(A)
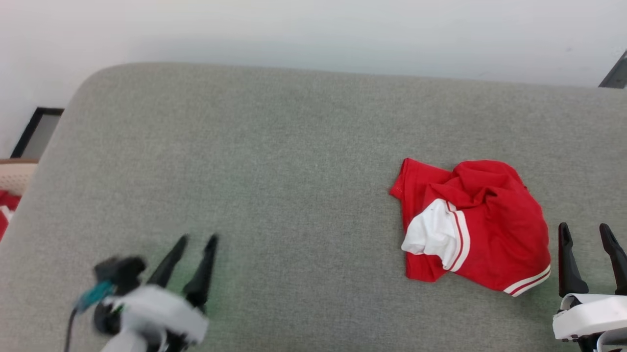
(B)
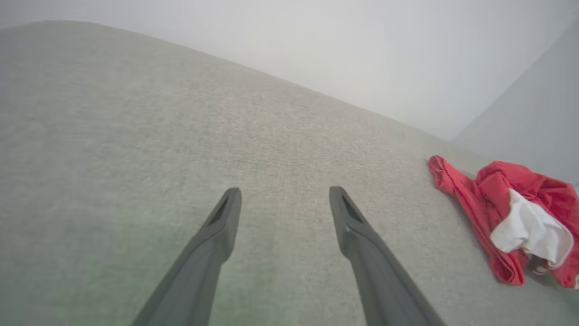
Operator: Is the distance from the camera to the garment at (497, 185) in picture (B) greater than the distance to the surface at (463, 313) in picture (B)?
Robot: yes
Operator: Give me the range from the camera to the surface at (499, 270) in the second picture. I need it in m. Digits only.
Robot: 0.220
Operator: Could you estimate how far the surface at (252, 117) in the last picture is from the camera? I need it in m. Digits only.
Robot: 0.257
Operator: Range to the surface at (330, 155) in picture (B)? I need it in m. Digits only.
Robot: 0.251
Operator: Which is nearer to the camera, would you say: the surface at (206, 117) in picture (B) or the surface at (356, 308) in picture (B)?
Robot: surface at (356, 308) in picture (B)
